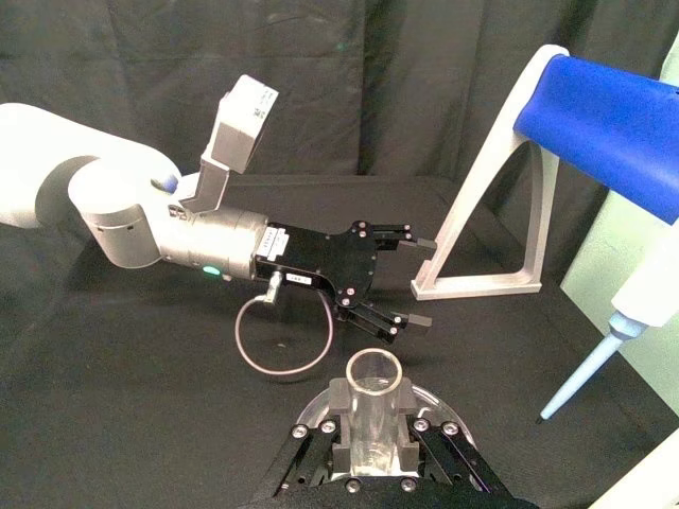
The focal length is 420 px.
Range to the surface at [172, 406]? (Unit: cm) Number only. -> 35.5
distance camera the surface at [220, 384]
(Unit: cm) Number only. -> 37.7
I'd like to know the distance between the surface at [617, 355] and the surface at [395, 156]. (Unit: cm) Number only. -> 49.8
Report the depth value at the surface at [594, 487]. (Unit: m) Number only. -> 0.335
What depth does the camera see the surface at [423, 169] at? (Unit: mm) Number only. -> 815
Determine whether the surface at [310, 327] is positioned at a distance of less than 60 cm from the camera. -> yes
